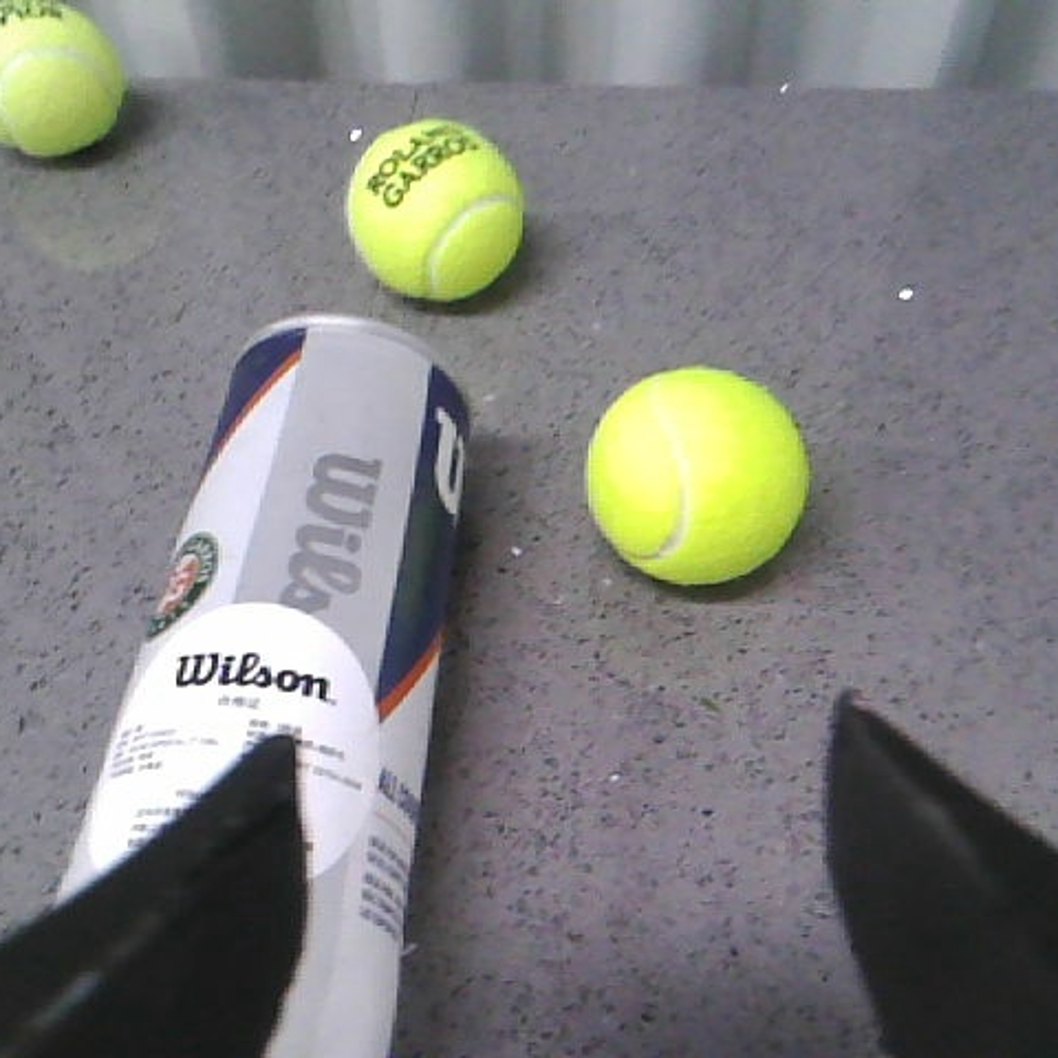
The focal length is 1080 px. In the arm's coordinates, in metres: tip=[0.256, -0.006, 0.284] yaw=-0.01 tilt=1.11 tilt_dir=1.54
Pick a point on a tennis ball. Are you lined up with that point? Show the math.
Tennis ball: pixel (697, 461)
Where the gripper would land if lowered vertically: below the picture
Gap right in the picture ~ 0.041 m
Gap up in the picture ~ 0.162 m
Picture right, in the arm's axes = (cos(yaw), sin(yaw)) = (cos(-0.01), sin(-0.01)) = (1.000, -0.010)
Picture up, in the arm's axes = (-sin(yaw), cos(yaw)) = (0.010, 1.000)
Move = gap right * picture right + gap up * picture up = 0.041 * (1.000, -0.010) + 0.162 * (0.010, 1.000) = (0.043, 0.162) m
New position = tip + move = (0.256, -0.006) + (0.043, 0.162) = (0.299, 0.156) m
Distance to move = sqrt(0.043**2 + 0.162**2) = 0.168 m
Lined up (within 0.02 m)? 0.168 >= 0.02, so no
